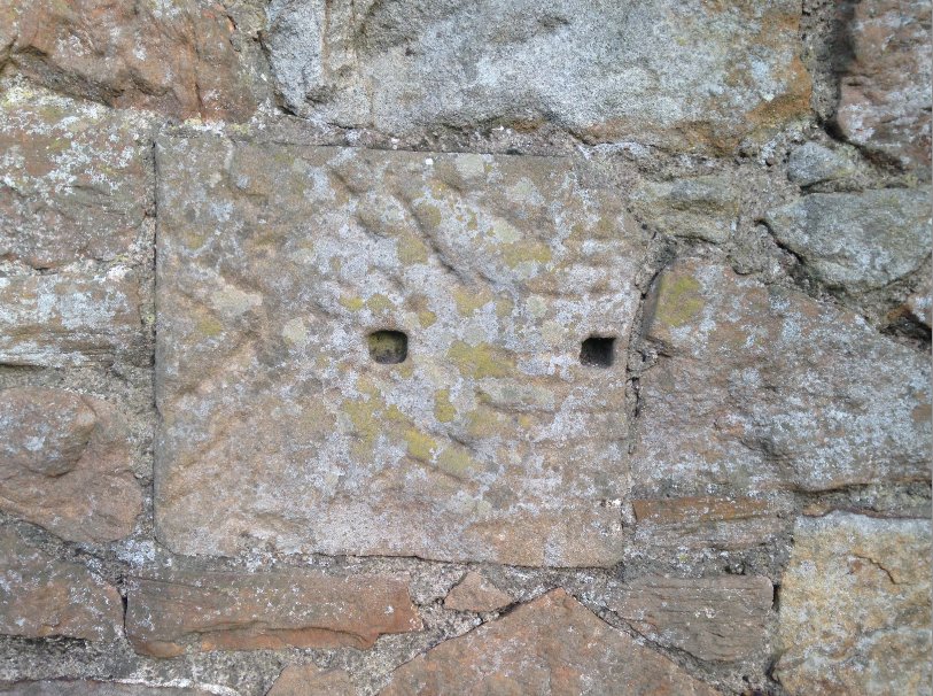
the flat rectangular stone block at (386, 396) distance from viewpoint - 866 mm.
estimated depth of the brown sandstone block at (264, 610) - 881 mm.
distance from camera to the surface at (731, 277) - 868 mm.
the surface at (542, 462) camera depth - 872 mm.
